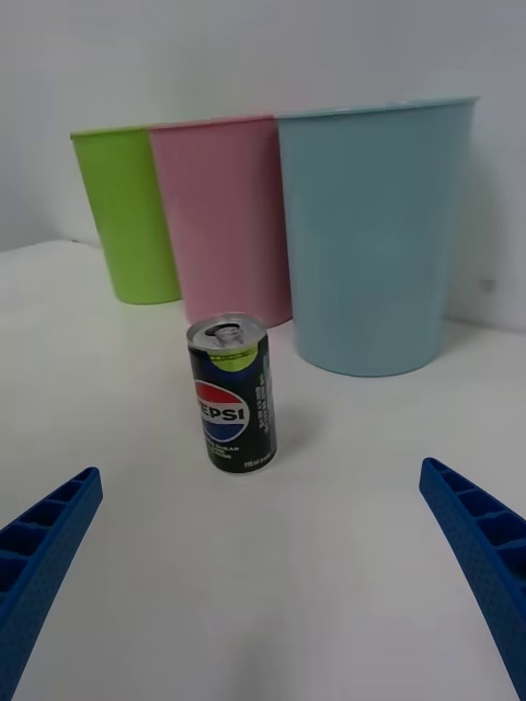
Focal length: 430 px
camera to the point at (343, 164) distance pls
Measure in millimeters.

317 millimeters

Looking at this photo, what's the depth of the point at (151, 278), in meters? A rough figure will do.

0.59 meters

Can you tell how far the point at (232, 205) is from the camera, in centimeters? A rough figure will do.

43 centimeters

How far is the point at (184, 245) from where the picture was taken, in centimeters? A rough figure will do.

48 centimeters

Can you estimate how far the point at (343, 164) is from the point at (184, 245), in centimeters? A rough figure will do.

22 centimeters

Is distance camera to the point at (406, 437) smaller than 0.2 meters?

nope

